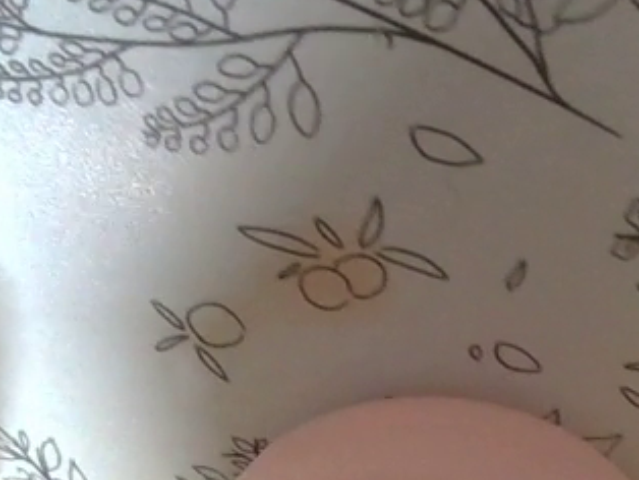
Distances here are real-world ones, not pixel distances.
Next, the distance between pixel [481, 169] and pixel [403, 395]. No need to be exact. Around 27 mm.
From where this photo was taken, how far away is pixel [401, 135]? No need to be exact. Depth: 69 mm.
dist pixel [609, 92] to pixel [401, 135]? No need to be exact. It's about 18 mm.
